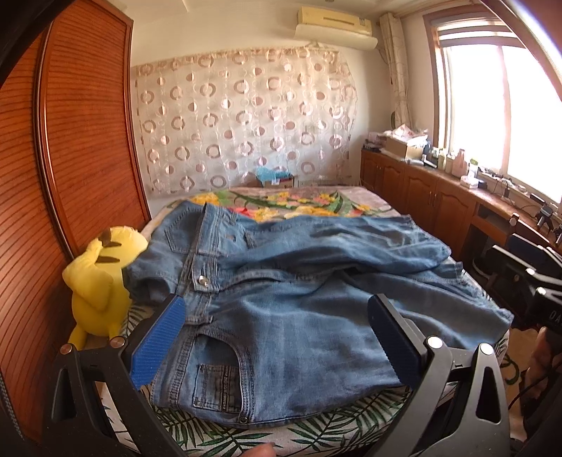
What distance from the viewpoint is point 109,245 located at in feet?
1.777

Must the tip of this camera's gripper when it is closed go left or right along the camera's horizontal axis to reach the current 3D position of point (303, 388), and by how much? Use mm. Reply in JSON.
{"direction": "right", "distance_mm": 31}

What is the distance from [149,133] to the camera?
1.725 metres

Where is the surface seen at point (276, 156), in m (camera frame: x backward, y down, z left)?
(-2.063, -0.795, -0.010)

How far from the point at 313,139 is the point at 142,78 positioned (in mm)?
1887

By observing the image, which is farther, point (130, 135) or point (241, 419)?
point (130, 135)

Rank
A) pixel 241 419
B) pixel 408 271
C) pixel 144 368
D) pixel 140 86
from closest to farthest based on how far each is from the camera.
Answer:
pixel 144 368
pixel 241 419
pixel 408 271
pixel 140 86

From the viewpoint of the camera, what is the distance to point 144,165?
1872 millimetres

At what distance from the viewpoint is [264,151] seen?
202.4 cm

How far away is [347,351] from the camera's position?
9.03 inches

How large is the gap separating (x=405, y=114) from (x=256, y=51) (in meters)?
1.570

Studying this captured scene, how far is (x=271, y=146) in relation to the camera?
2.008m

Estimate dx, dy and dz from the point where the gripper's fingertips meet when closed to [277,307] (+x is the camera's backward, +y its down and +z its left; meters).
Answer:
(-0.156, 0.061, -0.003)

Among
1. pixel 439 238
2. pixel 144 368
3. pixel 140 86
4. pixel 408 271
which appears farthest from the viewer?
pixel 140 86

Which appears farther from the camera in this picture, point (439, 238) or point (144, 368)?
point (439, 238)

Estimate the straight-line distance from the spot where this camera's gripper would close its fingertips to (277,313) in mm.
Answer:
155

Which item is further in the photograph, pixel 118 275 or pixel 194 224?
pixel 118 275

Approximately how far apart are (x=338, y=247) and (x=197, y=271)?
23.5cm

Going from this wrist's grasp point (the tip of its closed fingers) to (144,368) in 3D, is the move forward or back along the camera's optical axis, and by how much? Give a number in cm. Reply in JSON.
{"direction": "back", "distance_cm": 6.9}

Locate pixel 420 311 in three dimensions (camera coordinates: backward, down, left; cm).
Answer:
(-27.0, 11.6, -22.7)

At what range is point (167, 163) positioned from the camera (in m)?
1.912

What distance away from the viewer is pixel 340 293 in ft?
1.022

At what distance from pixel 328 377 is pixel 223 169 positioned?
209.1 cm

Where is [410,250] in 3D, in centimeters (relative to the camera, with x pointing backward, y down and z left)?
(-39.4, 3.0, -28.1)

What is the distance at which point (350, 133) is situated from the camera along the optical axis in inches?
78.91

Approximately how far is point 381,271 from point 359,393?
21.5 cm

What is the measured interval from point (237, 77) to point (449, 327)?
2220mm
